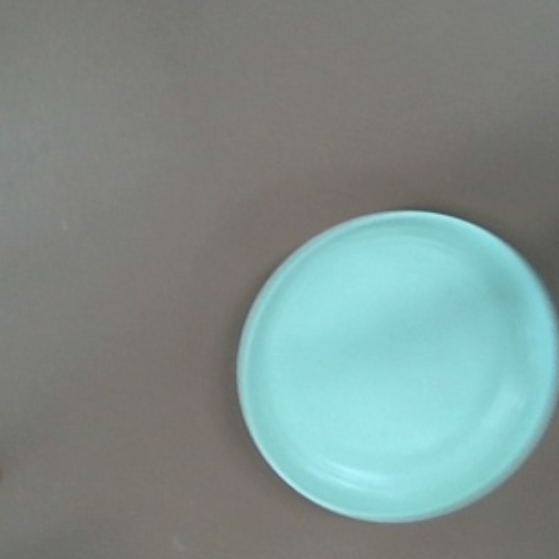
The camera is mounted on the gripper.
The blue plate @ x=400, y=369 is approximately 19.8 cm in width.
